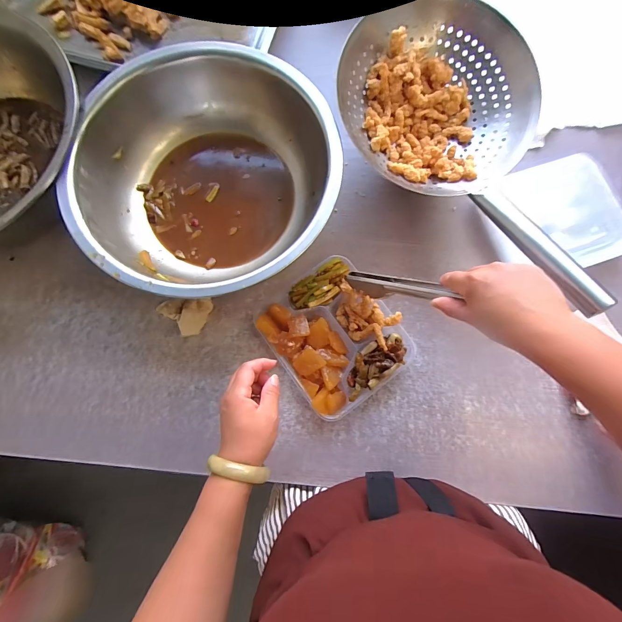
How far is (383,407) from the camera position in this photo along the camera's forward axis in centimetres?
49.4

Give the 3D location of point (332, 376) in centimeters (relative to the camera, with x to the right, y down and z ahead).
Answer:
(3.3, 10.0, 48.2)

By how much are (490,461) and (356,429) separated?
0.21 m

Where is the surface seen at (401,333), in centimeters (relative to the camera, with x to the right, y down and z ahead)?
(14.2, 3.5, 49.5)

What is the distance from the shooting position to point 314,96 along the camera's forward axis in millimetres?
461

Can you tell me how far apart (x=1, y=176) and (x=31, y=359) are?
0.34 m

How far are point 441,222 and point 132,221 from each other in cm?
53.0

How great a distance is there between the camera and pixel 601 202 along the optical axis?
525 mm

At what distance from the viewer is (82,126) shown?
459 millimetres

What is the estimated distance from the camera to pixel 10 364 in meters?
0.51

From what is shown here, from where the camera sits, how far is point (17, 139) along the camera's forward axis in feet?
1.89

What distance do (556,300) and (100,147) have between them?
63.4cm

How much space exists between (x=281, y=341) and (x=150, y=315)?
229 millimetres

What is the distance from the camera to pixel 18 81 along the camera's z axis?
1.800 feet

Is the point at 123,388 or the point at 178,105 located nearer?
the point at 123,388

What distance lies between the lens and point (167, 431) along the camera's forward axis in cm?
49.0

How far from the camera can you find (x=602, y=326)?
0.53 m

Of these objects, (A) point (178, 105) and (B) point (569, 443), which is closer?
(B) point (569, 443)

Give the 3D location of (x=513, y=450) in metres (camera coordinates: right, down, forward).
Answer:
(0.312, 0.215, 0.485)

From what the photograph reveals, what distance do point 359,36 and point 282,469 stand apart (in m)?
0.64
